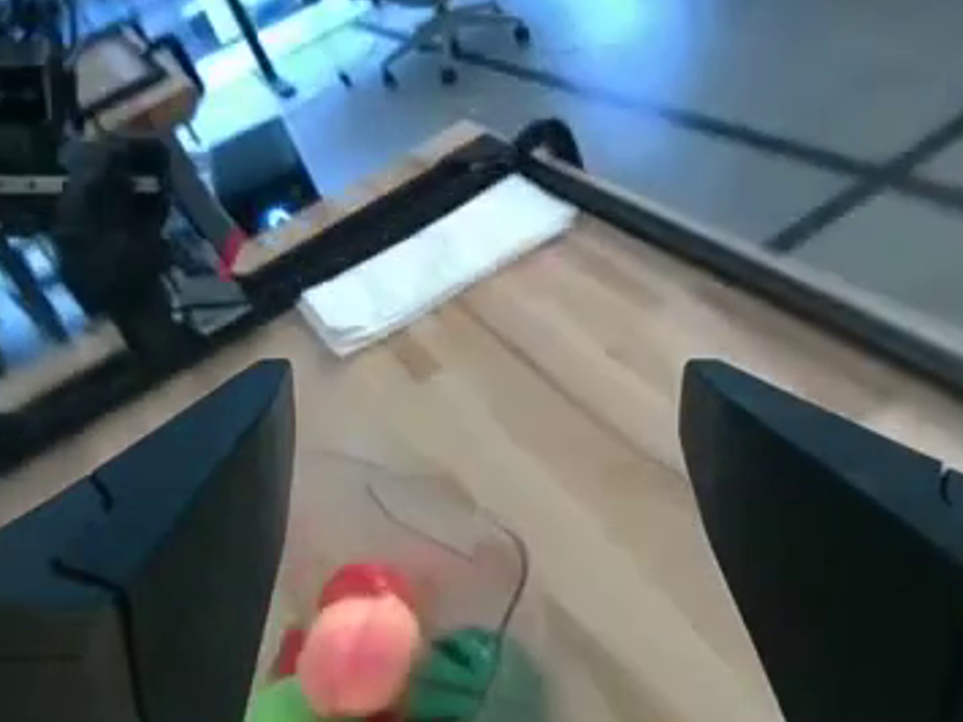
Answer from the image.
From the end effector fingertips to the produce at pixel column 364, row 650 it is 32.8 cm.
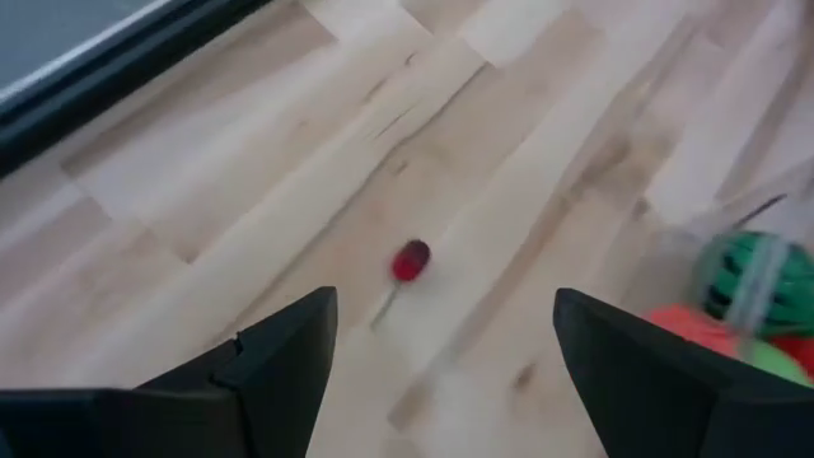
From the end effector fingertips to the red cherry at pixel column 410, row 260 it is 11.5 cm.
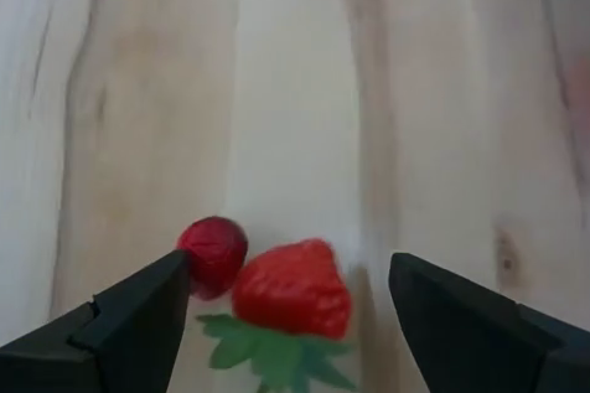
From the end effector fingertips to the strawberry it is 1.2 cm.
